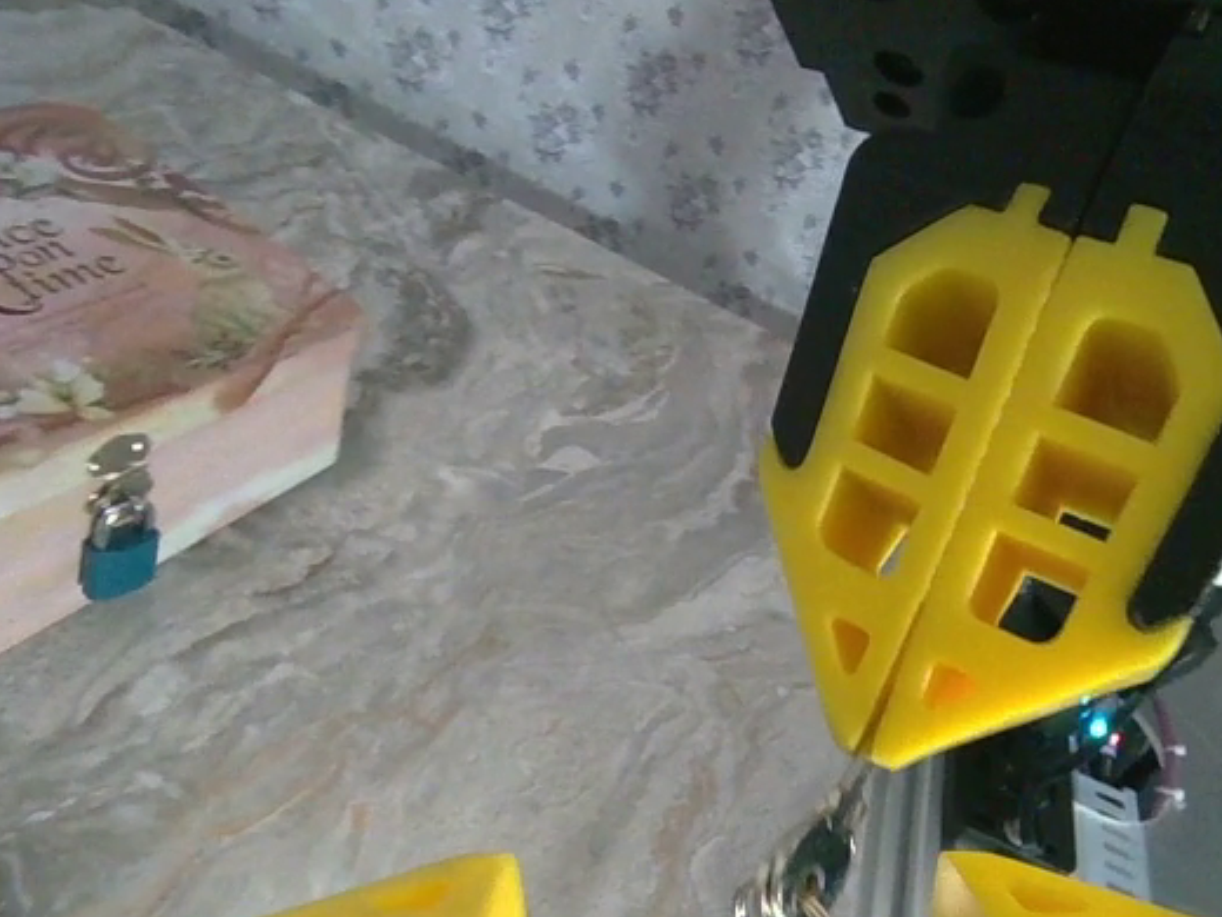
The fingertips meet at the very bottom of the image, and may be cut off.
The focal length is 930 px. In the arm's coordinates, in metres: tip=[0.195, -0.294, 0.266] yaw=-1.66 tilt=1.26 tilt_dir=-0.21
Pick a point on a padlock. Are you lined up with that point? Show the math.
Padlock: at (116, 556)
Where the gripper would land if lowered vertically: below the image
Error right in the image ≈ -0.157 m
Error up in the image ≈ 0.193 m
Image right, in the arm's axes = (cos(yaw), sin(yaw)) = (cos(-1.66), sin(-1.66)) = (-0.089, -0.996)
Image up, in the arm's axes = (-sin(yaw), cos(yaw)) = (0.996, -0.089)
Move = error right × image right + error up × image up = -0.157 × (-0.089, -0.996) + 0.193 × (0.996, -0.089) = (0.206, 0.139) m
Target = tip + move = (0.195, -0.294) + (0.206, 0.139) = (0.401, -0.155) m
Length of the move = √(0.206² + 0.139²) = 0.249 m
Lined up (within 0.02 m)? 0.249 ≥ 0.02, so no
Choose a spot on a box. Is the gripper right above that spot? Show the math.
Box: at (92, 346)
Where the gripper would land if lowered vertically: below the image
Error right in the image ≈ -0.181 m
Error up in the image ≈ 0.240 m
Image right, in the arm's axes = (cos(yaw), sin(yaw)) = (cos(-1.66), sin(-1.66)) = (-0.089, -0.996)
Image up, in the arm's axes = (-sin(yaw), cos(yaw)) = (0.996, -0.089)
Move = error right × image right + error up × image up = -0.181 × (-0.089, -0.996) + 0.240 × (0.996, -0.089) = (0.255, 0.159) m
Target = tip + move = (0.195, -0.294) + (0.255, 0.159) = (0.450, -0.135) m
Length of the move = √(0.255² + 0.159²) = 0.301 m
Lined up (within 0.02 m)? 0.301 ≥ 0.02, so no
